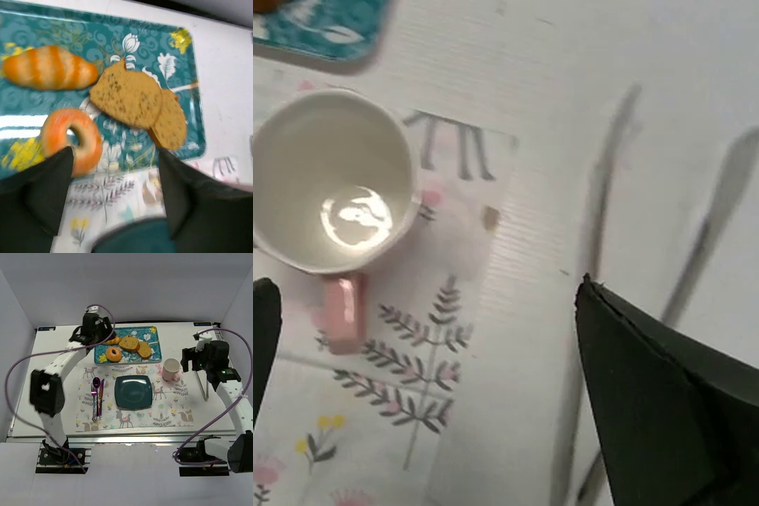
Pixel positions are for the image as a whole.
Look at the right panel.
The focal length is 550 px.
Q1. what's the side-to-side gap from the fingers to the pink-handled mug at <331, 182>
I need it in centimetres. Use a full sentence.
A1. The left/right displacement of the pink-handled mug at <331, 182> relative to the tool tip is 5.0 centimetres left.

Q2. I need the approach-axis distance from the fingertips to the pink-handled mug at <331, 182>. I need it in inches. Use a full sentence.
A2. To be level with the pink-handled mug at <331, 182>, the gripper must still advance 3.9 inches.

